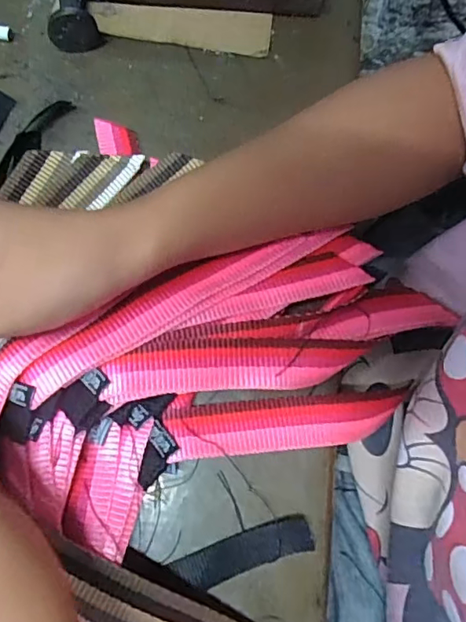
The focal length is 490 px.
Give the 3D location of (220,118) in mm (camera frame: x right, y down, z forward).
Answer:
(-8, -130, 318)

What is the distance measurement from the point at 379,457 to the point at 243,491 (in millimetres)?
137

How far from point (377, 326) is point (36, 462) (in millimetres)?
189

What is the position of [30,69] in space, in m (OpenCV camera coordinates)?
(-0.139, -0.166, 0.306)

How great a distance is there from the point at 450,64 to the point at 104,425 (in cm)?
25.8

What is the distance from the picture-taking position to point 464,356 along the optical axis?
275 mm

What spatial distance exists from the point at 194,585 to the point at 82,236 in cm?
17.5

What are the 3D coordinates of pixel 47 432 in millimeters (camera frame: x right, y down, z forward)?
(-87, 55, 232)

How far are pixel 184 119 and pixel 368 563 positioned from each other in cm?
32.4

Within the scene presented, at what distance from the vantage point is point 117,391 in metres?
0.236

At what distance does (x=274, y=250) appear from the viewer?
11.23 inches

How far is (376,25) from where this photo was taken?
48.3 centimetres

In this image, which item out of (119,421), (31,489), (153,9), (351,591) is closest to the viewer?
(31,489)

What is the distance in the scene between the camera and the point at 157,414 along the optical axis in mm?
256

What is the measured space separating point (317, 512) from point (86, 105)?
274mm

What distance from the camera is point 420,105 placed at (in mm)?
259

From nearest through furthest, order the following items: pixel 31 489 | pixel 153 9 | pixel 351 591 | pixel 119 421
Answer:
pixel 31 489, pixel 119 421, pixel 153 9, pixel 351 591

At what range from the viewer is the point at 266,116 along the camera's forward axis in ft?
1.061

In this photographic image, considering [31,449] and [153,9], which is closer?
[31,449]

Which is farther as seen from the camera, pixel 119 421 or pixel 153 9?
pixel 153 9

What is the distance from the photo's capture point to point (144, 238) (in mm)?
211

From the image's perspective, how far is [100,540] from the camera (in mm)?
234

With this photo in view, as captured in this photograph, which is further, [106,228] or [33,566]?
[106,228]
